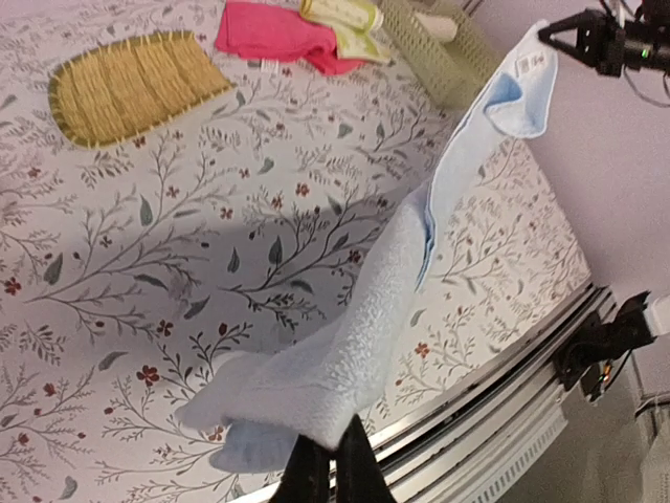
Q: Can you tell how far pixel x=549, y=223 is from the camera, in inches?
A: 23.0 in
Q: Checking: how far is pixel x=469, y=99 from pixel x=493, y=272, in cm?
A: 31.6 cm
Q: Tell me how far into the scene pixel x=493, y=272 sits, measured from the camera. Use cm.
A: 47.4 cm
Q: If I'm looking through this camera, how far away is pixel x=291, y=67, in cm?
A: 48.0 cm
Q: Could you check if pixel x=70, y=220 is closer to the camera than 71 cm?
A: yes
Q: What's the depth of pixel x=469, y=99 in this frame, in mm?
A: 570 mm
